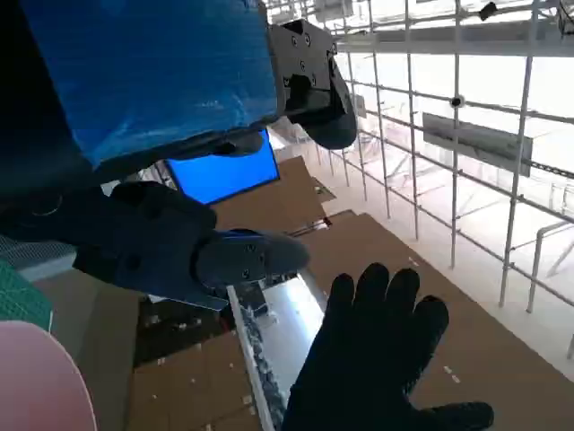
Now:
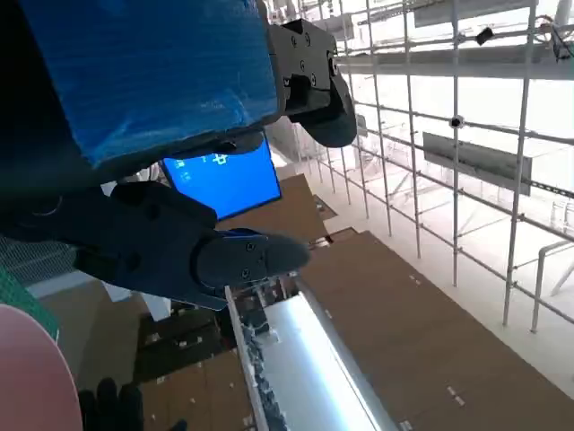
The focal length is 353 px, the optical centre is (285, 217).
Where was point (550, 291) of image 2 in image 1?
[546, 271]
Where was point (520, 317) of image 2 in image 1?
[517, 297]
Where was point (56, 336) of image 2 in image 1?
[50, 318]
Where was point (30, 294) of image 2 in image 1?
[23, 279]
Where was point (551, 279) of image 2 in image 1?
[548, 260]
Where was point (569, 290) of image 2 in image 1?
[567, 270]
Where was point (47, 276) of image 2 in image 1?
[43, 259]
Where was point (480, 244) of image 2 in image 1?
[478, 226]
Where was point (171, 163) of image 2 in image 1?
hidden
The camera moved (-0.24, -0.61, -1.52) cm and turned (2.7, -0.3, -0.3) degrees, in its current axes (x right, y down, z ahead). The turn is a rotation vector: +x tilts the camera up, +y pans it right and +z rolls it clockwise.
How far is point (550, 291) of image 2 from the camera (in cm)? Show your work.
Same point in image 1: (546, 271)
Lens distortion: small
Without the rotation = (546, 271) rotated by (-2.7, 0.3, 0.3) degrees = (551, 290)
Shift in x = 551 − 550 = 1 px, too small to triangulate
Depth ≈ 244.5 cm
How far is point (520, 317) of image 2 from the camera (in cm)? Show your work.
Same point in image 1: (517, 297)
Lens distortion: small
Without the rotation = (517, 297) rotated by (-2.7, 0.3, 0.3) degrees = (522, 316)
Shift in x = 522 − 520 = 2 px, too small to triangulate
Depth ≈ 256.7 cm
